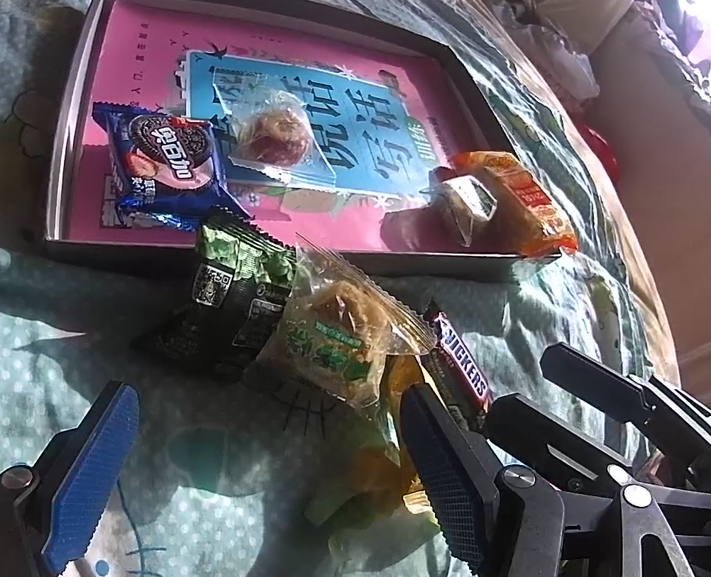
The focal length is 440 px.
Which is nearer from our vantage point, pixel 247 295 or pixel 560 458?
pixel 560 458

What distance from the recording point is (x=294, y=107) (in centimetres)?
21.0

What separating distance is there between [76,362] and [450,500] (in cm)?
13.6

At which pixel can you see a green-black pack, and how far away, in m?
(226, 306), 0.149 m

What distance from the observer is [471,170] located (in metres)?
0.291

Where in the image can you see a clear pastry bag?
(339, 334)

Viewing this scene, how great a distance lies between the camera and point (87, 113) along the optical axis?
184 millimetres

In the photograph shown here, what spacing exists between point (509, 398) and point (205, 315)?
0.349 ft

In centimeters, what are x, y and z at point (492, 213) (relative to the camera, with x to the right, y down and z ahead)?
(8.8, -4.6, 26.5)

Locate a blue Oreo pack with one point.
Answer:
(165,164)

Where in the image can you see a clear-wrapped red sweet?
(272, 136)

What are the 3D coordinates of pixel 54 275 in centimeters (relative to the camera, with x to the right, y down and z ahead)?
(-11.1, -0.4, 13.5)

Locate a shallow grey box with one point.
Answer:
(366, 261)

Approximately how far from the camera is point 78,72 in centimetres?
17.6

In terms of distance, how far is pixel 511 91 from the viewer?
1.547 ft

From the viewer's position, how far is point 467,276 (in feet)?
0.842

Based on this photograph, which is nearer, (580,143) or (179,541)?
(179,541)

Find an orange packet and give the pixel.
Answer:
(524, 200)

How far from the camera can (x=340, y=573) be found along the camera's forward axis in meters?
0.168

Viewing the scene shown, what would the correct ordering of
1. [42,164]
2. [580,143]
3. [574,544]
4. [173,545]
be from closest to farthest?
[574,544] → [173,545] → [42,164] → [580,143]

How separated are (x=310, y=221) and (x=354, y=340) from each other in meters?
0.090

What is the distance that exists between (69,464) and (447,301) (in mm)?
211

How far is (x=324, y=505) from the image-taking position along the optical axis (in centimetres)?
16.5
